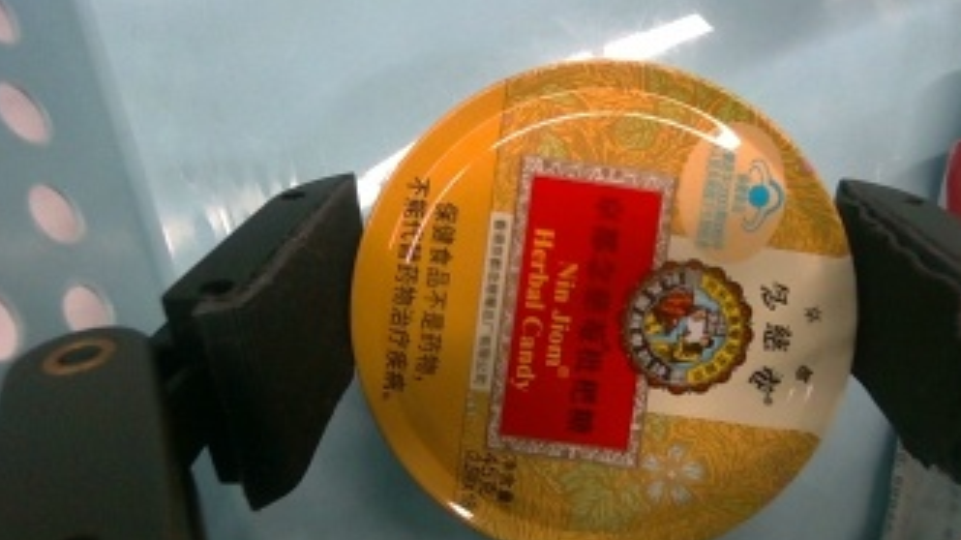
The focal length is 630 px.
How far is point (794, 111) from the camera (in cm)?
11.2
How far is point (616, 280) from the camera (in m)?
0.079
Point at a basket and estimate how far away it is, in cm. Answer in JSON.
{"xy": [24, 103], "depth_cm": 9.4}
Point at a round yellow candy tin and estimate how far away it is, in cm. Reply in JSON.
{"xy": [576, 158], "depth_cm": 7.9}
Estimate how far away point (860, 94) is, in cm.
11.2
